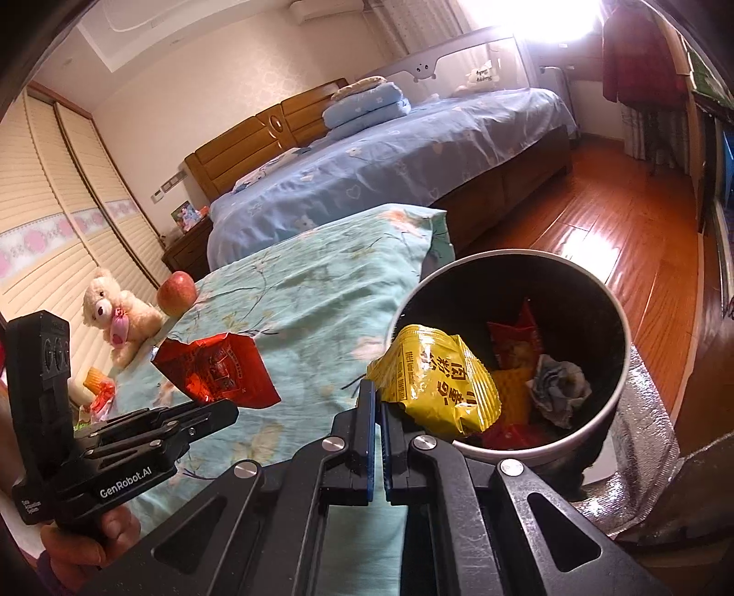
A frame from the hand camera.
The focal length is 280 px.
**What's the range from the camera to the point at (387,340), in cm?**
Roughly 22.6cm from the viewpoint.

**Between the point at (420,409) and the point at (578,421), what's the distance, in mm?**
They're about 202mm apart.

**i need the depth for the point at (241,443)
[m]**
0.192m, roughly.

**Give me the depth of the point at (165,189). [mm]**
The depth is 1833mm.

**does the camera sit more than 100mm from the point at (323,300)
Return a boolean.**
True

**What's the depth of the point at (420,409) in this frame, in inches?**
3.7in or so.

